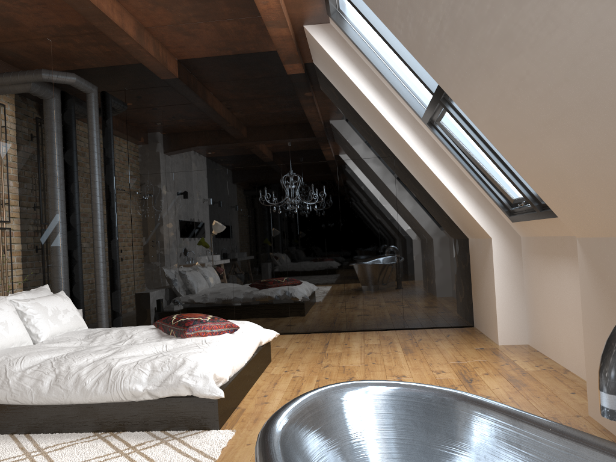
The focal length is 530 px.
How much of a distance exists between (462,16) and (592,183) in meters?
0.92

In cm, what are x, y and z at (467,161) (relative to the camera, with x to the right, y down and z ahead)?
(142, -62, 473)

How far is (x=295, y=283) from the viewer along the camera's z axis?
20.6ft

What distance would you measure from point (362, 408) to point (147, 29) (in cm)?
505

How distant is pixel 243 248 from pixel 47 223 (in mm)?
2117

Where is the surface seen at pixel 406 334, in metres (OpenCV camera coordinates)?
(1.08, 1.13, 5.83)

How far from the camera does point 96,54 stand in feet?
20.2

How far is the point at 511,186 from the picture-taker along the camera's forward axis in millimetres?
4424

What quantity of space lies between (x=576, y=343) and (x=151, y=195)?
4.81 m

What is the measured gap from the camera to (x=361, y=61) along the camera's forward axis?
5152 mm

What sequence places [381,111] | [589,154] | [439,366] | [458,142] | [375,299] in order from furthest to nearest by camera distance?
[375,299] > [381,111] > [458,142] > [439,366] > [589,154]

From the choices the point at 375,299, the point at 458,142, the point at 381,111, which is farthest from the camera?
the point at 375,299

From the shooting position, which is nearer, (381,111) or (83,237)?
(381,111)

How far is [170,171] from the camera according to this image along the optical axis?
6461 mm

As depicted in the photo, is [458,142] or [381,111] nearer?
[458,142]

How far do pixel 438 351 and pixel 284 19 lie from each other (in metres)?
3.31

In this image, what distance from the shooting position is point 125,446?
289cm

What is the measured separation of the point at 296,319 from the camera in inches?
247

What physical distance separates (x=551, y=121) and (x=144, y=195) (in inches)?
205

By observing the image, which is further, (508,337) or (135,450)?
(508,337)

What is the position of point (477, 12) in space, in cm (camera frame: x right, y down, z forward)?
(67, -86, 210)

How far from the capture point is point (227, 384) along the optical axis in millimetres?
3351

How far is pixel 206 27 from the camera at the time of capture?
558 cm
